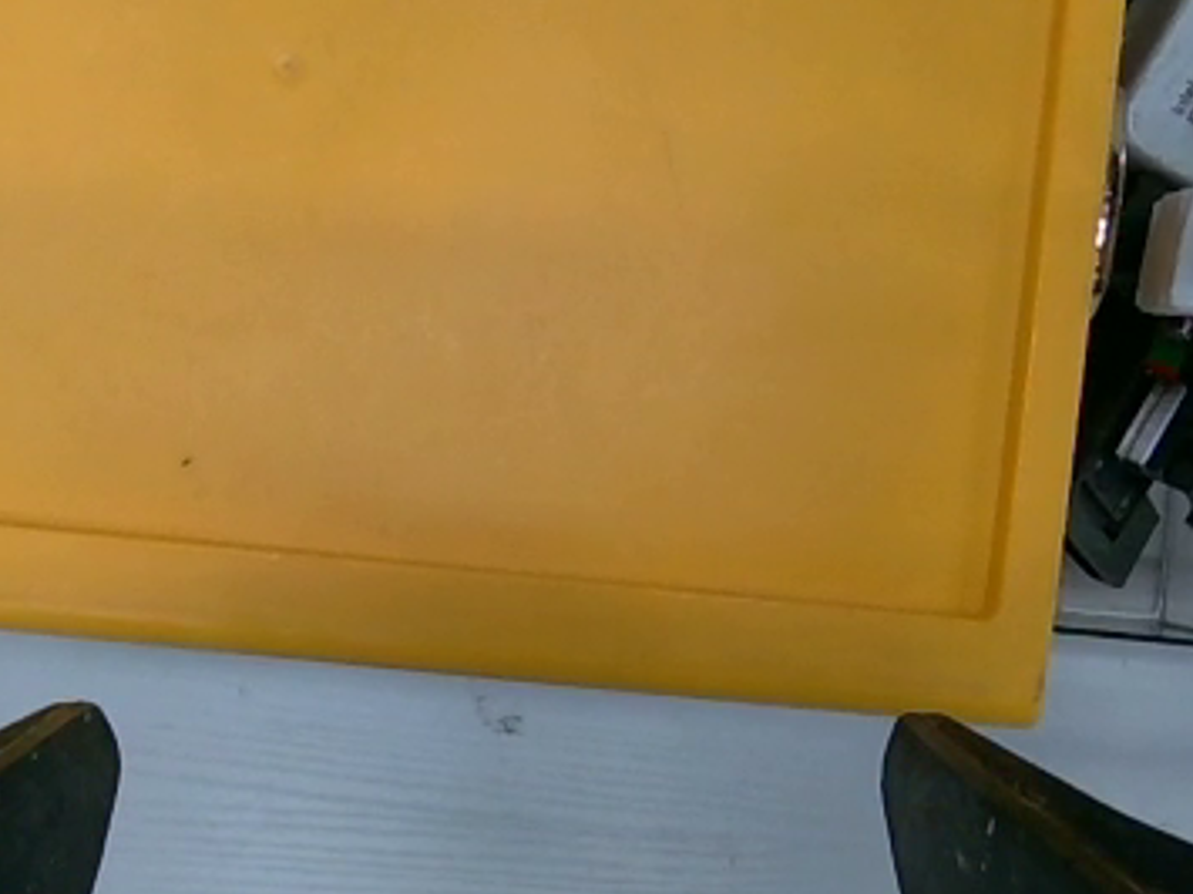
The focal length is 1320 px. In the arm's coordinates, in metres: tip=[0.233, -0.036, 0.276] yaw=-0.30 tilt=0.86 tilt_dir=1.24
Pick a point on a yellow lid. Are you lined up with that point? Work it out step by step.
Yellow lid: at (421, 210)
Spot straight below the gripper: (503, 699)
Offset right in the picture ~ -0.011 m
Offset up in the picture ~ 0.068 m
Picture right, in the arm's axes = (cos(yaw), sin(yaw)) = (cos(-0.30), sin(-0.30)) = (0.955, -0.296)
Picture up, in the arm's axes = (-sin(yaw), cos(yaw)) = (0.296, 0.955)
Move = offset right * picture right + offset up * picture up = -0.011 * (0.955, -0.296) + 0.068 * (0.296, 0.955) = (0.010, 0.068) m
Goal = tip + move = (0.233, -0.036) + (0.010, 0.068) = (0.243, 0.032) m
Distance to move = sqrt(0.010**2 + 0.068**2) = 0.069 m
Lined up (within 0.02 m)? 0.069 >= 0.02, so no
